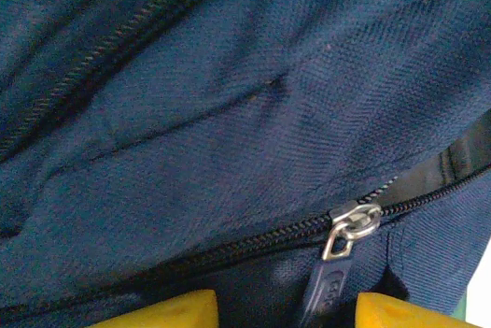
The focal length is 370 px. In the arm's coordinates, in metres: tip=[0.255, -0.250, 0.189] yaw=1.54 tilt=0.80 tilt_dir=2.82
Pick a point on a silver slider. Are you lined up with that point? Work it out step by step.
Silver slider: at (357, 220)
Spot straight below the gripper: (282, 309)
Error right in the picture ≈ 0.013 m
Error up in the picture ≈ 0.020 m
Picture right, in the arm's axes = (cos(yaw), sin(yaw)) = (cos(1.54), sin(1.54)) = (0.031, 1.000)
Picture up, in the arm's axes = (-sin(yaw), cos(yaw)) = (-1.000, 0.031)
Move = error right * picture right + error up * picture up = 0.013 * (0.031, 1.000) + 0.020 * (-1.000, 0.031) = (-0.020, 0.014) m
New position = tip + move = (0.255, -0.250) + (-0.020, 0.014) = (0.235, -0.236) m
Distance to move = sqrt((-0.020)^2 + 0.014^2) = 0.024 m
Lined up (within 0.02 m)? 0.024 >= 0.02, so no
